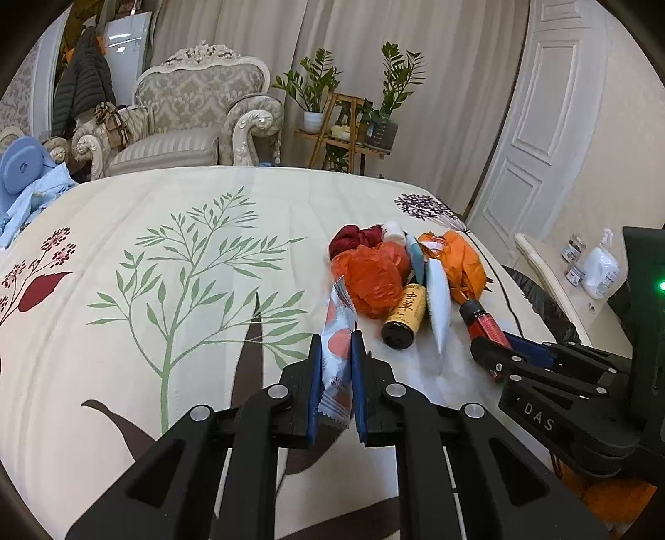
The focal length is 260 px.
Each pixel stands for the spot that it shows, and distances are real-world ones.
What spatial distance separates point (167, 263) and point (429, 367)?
8.49 inches

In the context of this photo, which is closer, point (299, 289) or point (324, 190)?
point (299, 289)

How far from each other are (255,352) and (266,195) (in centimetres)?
21.9

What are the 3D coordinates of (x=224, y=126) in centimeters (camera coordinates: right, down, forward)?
(-55.1, -75.2, 100.4)

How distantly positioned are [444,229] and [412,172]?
1.77 m

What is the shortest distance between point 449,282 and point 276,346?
0.14 metres

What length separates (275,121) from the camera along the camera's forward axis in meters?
1.06

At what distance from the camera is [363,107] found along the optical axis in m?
1.10

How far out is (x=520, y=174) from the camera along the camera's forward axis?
1.27 metres

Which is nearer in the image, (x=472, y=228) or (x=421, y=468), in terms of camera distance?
(x=421, y=468)

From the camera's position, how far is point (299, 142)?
165.7 cm

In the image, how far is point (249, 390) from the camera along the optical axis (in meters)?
0.12

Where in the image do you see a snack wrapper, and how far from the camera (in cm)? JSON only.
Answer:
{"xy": [338, 352], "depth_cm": 10.7}

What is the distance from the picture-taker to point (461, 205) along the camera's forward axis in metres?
1.90

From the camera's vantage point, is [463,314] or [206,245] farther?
[206,245]

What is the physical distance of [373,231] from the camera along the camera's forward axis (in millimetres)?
217

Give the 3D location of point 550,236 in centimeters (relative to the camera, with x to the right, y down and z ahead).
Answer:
(116.5, -22.8, 100.2)

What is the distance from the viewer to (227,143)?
106.2 centimetres
